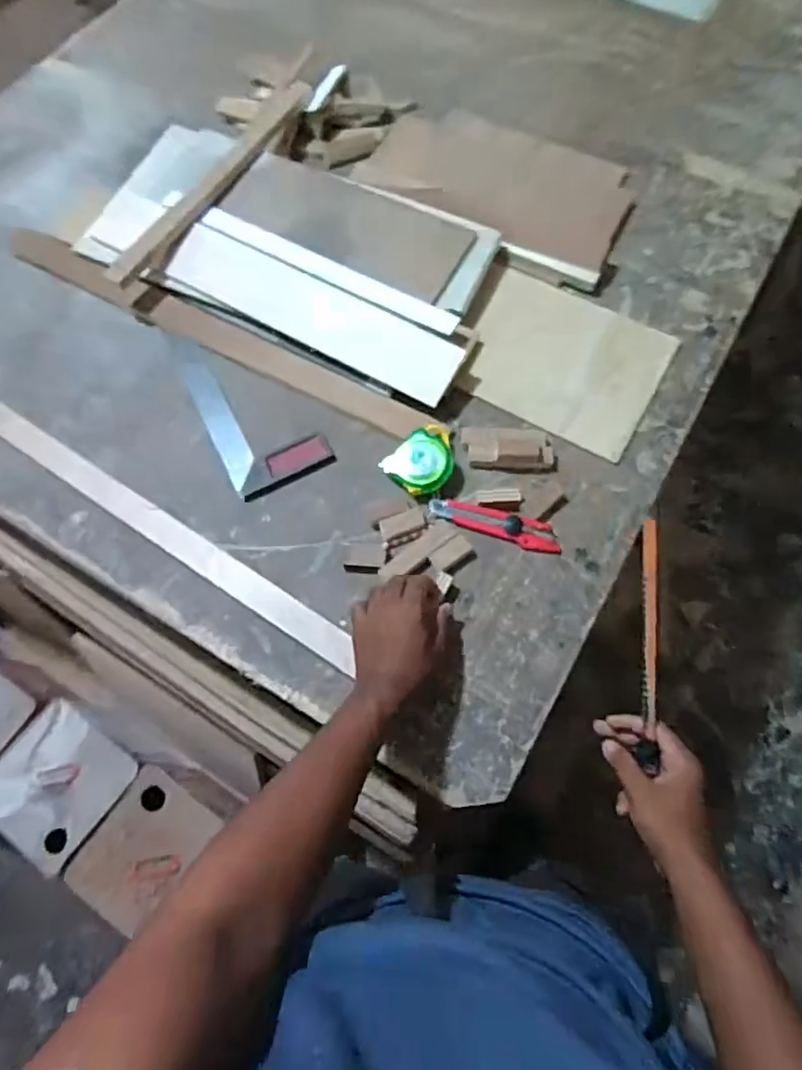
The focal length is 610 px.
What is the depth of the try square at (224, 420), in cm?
78.4
